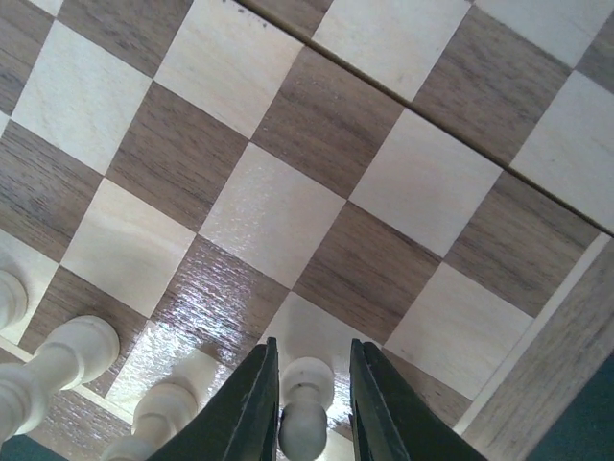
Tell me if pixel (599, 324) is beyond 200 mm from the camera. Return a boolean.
False
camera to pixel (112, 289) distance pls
Depth: 108 mm.
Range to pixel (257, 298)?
Pixel (257, 298) sits about 106 mm away.
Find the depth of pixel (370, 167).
100 mm.
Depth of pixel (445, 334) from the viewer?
Looks like 105 mm.
